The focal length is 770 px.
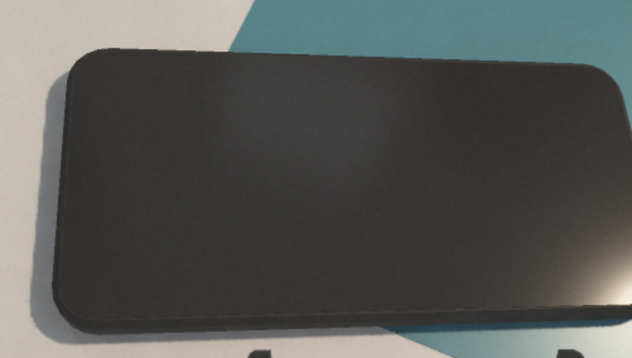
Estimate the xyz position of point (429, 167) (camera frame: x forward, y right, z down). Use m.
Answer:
(0.188, 0.028, -0.003)

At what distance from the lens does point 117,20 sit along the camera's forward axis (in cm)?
20.1

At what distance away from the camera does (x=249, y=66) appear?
0.191 m

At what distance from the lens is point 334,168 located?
7.22 inches

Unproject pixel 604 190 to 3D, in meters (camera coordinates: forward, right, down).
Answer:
(0.192, 0.072, 0.003)

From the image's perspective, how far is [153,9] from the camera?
204 millimetres

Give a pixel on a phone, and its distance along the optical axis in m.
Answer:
(346,194), 0.181 m

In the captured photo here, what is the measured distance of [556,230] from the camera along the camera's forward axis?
0.186 m

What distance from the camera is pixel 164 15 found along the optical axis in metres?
0.204

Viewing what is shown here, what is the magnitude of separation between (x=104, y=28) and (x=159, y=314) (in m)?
0.080

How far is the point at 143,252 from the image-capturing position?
0.551 ft

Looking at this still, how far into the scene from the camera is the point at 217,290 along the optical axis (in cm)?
16.7
